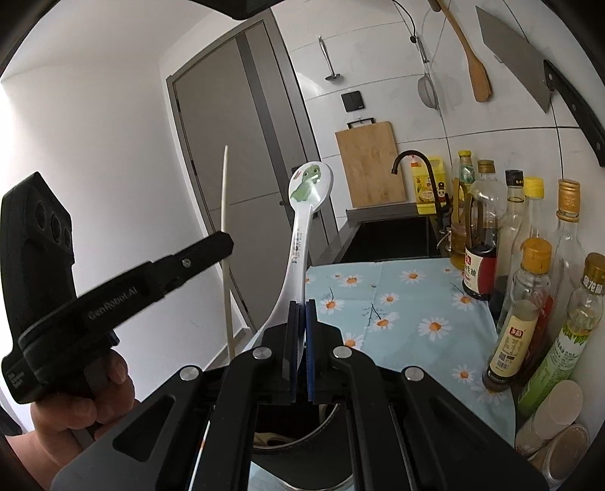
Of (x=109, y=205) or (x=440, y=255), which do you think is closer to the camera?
(x=440, y=255)

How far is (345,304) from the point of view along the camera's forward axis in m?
0.488

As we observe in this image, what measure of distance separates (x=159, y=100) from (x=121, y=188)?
2.404ft

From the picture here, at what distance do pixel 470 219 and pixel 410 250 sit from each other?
2.139ft

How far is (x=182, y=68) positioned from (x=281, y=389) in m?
1.820

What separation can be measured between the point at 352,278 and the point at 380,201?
0.556m

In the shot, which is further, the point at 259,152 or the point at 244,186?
the point at 244,186

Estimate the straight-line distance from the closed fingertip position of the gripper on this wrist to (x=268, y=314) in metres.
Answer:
1.667

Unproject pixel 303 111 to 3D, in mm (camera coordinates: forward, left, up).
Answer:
(975, -18, 672)

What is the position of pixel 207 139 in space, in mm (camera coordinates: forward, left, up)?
(1264, 588, 703)

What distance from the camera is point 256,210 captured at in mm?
1350

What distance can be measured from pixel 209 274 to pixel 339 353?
5.593 feet

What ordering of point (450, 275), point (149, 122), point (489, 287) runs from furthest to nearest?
point (149, 122) > point (450, 275) > point (489, 287)

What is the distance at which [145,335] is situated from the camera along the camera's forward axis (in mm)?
1120

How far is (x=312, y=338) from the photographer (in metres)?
0.090

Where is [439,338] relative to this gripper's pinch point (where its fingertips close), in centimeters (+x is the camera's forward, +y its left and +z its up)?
(18.2, -22.8, -10.8)

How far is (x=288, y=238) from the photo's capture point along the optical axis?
133.9 cm

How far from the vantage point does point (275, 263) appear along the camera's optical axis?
1463mm

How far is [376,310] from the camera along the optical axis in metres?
0.437

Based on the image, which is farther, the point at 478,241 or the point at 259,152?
the point at 259,152

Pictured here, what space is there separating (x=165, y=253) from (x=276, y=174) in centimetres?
86.7

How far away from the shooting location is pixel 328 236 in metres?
1.224

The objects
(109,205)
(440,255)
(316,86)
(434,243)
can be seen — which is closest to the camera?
(440,255)

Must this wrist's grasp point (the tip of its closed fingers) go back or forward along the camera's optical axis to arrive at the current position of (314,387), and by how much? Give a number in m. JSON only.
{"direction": "back", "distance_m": 0.061}

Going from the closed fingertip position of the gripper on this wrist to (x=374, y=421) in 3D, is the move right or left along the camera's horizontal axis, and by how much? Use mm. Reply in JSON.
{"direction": "right", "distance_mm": 19}

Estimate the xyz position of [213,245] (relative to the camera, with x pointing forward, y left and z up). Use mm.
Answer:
(146, 57, 3)

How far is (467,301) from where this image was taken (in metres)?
0.357
